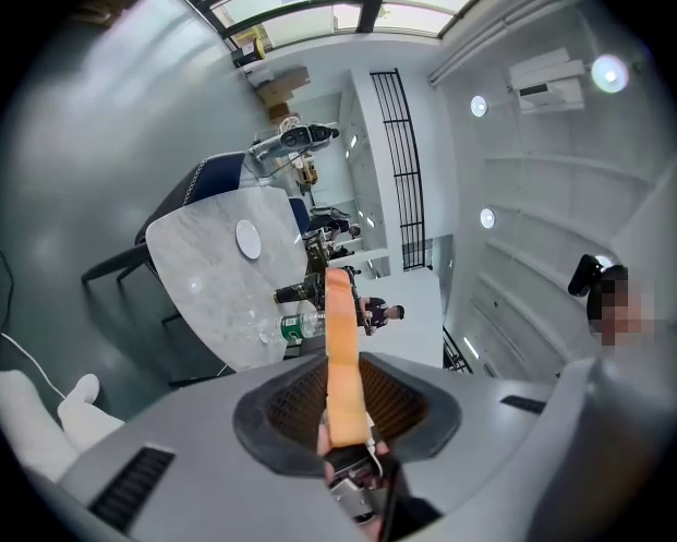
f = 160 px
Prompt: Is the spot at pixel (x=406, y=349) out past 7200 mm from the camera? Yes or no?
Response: no

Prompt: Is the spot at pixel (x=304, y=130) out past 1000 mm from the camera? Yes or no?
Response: yes

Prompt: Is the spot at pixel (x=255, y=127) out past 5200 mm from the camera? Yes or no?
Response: no

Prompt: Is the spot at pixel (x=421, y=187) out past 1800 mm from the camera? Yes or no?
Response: yes

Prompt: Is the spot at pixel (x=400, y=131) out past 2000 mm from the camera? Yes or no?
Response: yes

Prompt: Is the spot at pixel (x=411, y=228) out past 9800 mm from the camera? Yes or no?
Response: no

